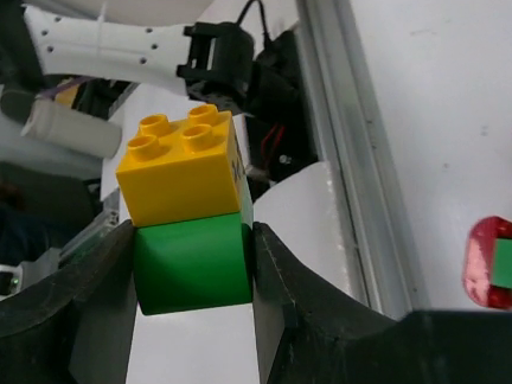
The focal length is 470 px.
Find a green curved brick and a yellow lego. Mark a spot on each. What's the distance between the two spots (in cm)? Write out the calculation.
Green curved brick: at (192, 266), depth ≈ 12.8 cm
Yellow lego: at (181, 173), depth ≈ 12.7 cm
Offset across the image ≈ 2.6 cm
Depth offset = 12.8 − 12.7 = 0.1 cm
Straight-line distance = √(offset across the image² + depth offset²) = √(2.6² + 0.1²) = 2.6 cm
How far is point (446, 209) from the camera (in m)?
0.38
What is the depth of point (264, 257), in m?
0.11
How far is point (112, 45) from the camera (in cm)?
49.2
